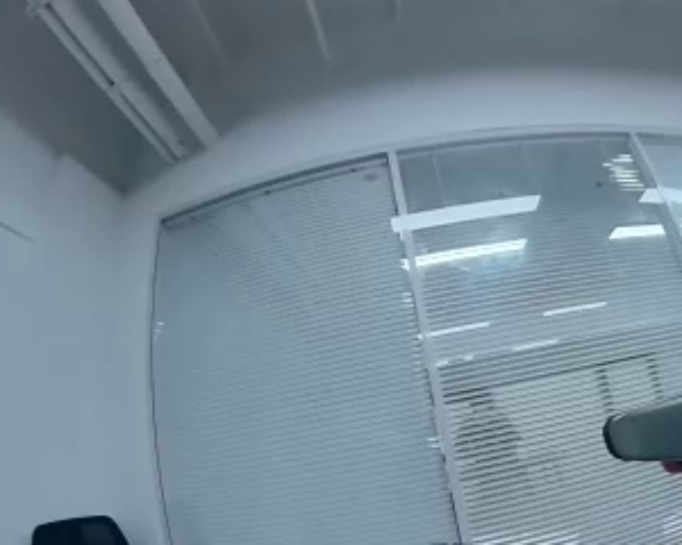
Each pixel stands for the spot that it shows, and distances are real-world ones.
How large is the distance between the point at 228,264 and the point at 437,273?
2.628 feet

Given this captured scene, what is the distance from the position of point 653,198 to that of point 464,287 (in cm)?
89.3

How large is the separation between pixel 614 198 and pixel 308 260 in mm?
1186

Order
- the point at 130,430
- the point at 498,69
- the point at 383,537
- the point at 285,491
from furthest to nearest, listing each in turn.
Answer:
the point at 498,69
the point at 130,430
the point at 285,491
the point at 383,537

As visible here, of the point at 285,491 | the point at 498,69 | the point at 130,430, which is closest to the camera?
the point at 285,491

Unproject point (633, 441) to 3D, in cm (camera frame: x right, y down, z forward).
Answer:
(12.0, 6.5, 9.6)

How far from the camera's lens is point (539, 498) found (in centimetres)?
72.5

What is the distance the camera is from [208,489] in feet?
3.497

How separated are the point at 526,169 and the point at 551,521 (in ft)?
4.179

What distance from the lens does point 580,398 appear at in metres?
0.817

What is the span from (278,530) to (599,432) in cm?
109.6

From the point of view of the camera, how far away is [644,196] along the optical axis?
3.456 feet

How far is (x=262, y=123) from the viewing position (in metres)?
1.690

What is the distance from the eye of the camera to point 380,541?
2.709 ft

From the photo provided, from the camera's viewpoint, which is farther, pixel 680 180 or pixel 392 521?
pixel 680 180

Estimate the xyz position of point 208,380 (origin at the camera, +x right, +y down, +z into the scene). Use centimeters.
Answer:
(-49.6, 36.4, 122.9)

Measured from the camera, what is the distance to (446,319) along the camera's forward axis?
1055 mm

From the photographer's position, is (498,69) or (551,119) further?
(498,69)

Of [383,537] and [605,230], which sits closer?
[383,537]

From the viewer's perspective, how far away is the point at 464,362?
97.7cm

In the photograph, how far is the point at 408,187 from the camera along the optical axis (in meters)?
1.319

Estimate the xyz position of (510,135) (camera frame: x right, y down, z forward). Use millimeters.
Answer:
(633, -588, 1289)

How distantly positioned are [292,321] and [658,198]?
1.494 meters
